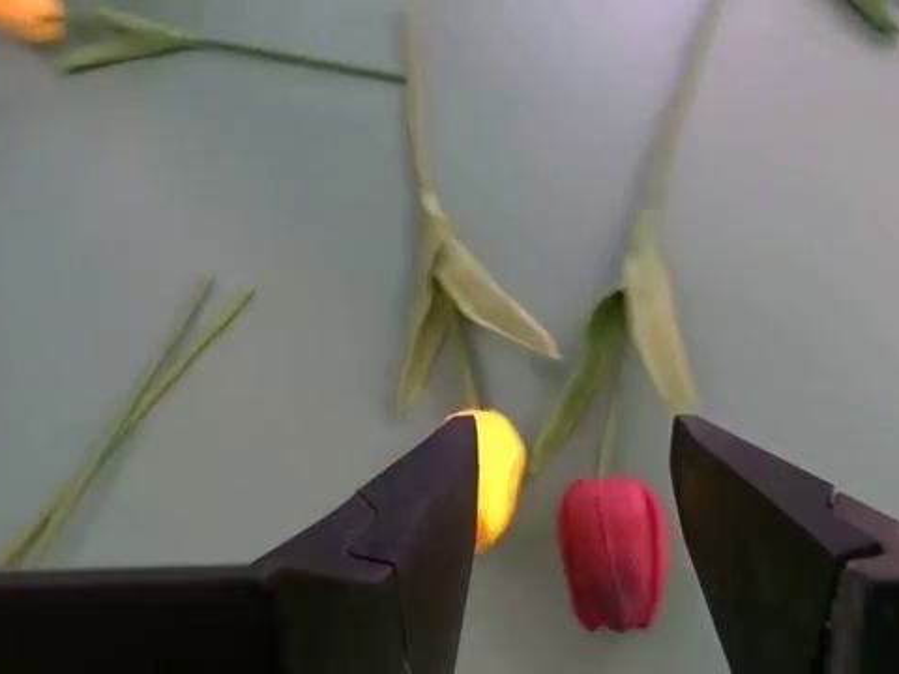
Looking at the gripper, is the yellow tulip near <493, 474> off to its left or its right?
Left, judging by the image.
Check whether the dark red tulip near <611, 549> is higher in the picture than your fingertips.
No.
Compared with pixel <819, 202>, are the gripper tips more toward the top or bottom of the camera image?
The gripper tips are nearer the bottom of the camera image than pixel <819, 202>.
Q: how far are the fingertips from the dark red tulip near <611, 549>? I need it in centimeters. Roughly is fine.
Around 8 cm to the dark red tulip near <611, 549>.
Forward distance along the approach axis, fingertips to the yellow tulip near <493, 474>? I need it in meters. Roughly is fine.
Approximately 0.07 m.
